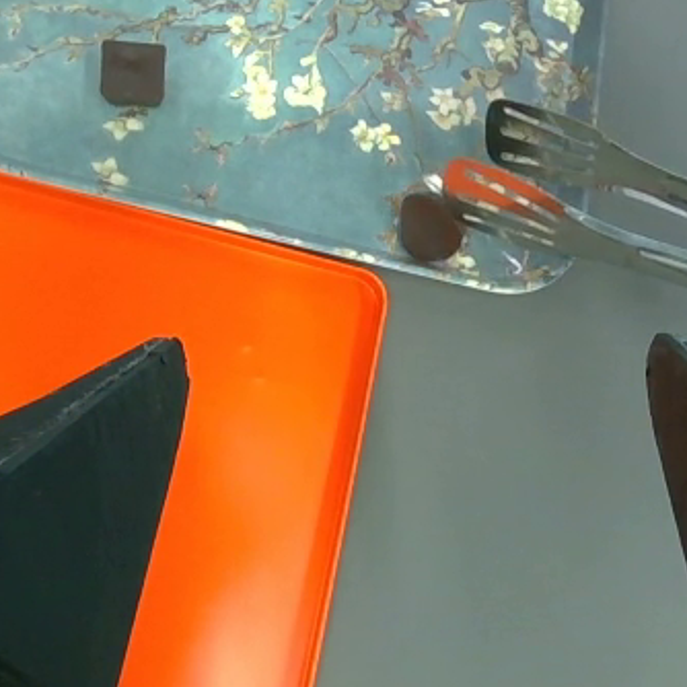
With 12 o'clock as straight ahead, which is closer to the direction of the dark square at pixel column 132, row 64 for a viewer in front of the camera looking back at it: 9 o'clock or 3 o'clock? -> 3 o'clock
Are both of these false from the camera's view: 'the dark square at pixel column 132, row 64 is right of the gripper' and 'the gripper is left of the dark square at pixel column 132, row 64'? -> yes
